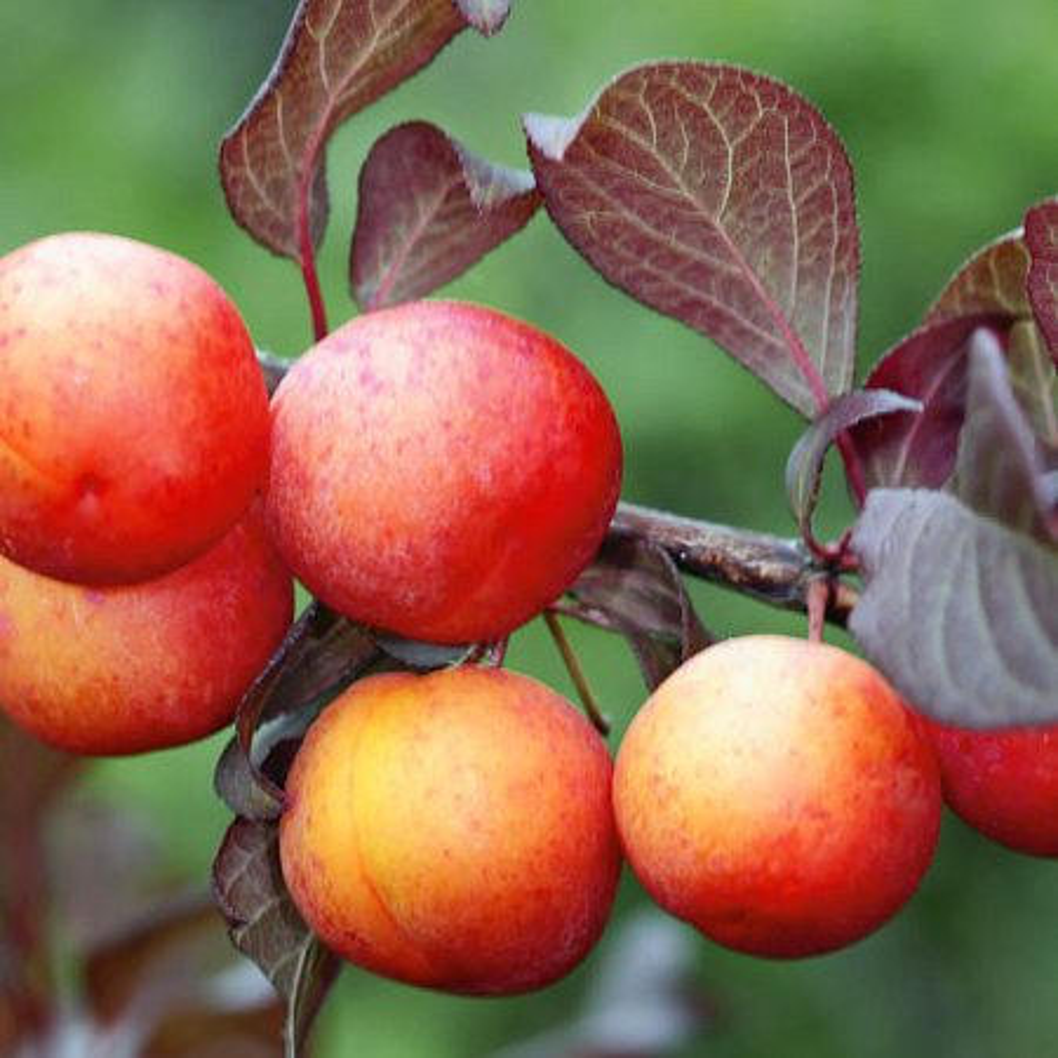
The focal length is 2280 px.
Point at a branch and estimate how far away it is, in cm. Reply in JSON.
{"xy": [737, 558], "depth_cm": 24.6}
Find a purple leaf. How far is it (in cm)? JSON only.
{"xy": [718, 217], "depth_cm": 23.4}
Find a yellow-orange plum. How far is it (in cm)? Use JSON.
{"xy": [440, 471], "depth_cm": 21.4}
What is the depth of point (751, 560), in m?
0.245
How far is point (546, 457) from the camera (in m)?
0.218
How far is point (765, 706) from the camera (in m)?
0.209
